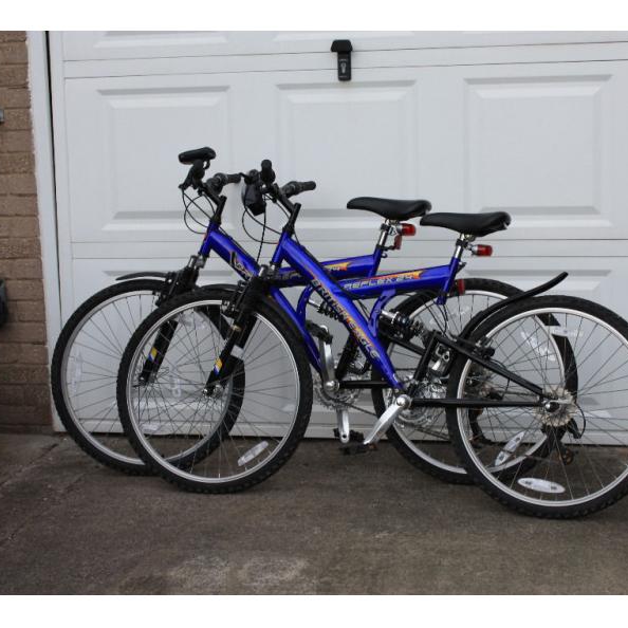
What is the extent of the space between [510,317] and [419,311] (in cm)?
50

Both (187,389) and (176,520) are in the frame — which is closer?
(176,520)

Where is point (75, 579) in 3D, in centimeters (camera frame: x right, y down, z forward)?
(-73, 82, 328)

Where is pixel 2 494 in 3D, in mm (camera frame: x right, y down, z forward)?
(-1184, 686, 4063)

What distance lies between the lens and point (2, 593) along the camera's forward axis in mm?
3205

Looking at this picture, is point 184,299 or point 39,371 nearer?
point 184,299

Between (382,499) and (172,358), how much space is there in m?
1.16

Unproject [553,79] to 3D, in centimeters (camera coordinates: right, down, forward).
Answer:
(96, -94, 420)

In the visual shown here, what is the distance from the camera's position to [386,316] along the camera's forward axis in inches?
152

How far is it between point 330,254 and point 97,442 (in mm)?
1220

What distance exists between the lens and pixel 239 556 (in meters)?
3.40

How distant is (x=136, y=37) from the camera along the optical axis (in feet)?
14.7

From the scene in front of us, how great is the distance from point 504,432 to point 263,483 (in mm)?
967

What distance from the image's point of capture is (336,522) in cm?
366

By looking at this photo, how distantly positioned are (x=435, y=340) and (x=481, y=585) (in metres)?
0.93

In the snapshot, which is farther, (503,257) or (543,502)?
(503,257)

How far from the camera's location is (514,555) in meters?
3.32

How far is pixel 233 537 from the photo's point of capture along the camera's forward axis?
11.7ft

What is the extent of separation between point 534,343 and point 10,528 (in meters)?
2.03

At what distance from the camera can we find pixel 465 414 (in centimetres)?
370

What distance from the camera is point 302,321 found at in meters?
3.99
